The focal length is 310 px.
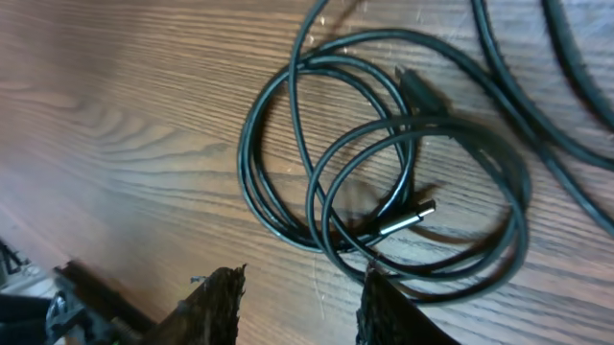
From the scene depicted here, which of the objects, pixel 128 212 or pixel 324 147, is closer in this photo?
pixel 324 147

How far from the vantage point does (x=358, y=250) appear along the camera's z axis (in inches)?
6.61

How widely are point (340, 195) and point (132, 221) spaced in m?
0.22

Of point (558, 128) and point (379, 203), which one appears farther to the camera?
point (379, 203)

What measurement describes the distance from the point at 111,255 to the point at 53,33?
0.22 meters

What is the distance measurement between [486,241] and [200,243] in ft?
0.65

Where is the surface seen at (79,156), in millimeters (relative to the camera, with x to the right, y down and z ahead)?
(-229, -14, 314)

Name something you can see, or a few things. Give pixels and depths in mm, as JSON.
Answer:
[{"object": "silver-tipped plug", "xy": [408, 219], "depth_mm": 150}]

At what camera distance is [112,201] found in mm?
301

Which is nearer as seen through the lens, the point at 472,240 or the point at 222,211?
the point at 472,240

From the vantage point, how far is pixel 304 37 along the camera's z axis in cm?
15.7

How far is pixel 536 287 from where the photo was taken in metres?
0.14

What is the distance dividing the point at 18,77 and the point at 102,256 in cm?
21.7

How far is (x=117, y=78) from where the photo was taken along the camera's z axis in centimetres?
25.3

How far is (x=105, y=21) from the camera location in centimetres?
24.4

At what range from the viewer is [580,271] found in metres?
0.13

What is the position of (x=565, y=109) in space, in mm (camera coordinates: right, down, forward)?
(101, -24, 119)

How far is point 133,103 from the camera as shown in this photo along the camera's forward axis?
24.9 centimetres
